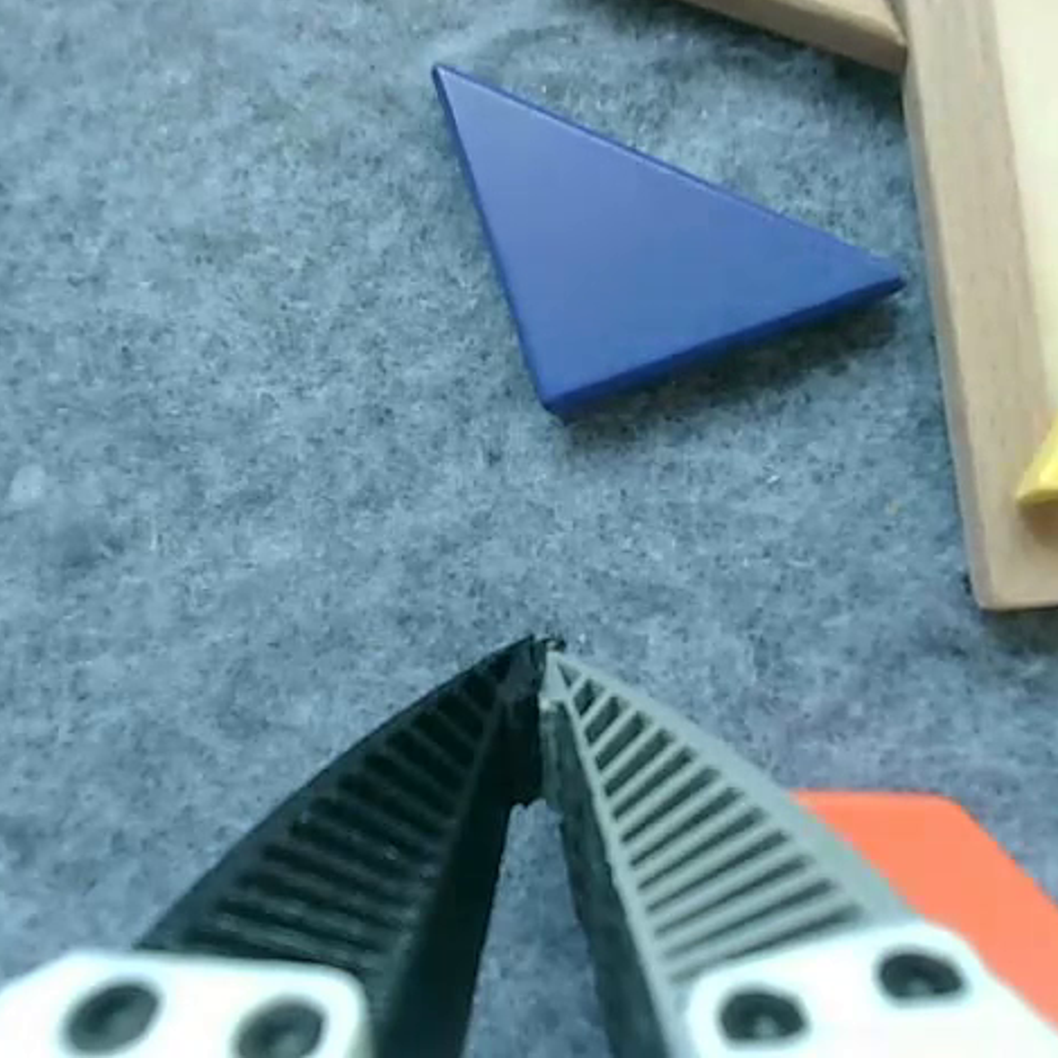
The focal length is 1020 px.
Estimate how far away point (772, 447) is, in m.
0.130
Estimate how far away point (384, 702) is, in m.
0.135
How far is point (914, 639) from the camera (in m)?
0.127
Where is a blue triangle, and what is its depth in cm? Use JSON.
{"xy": [637, 258], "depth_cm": 12.4}
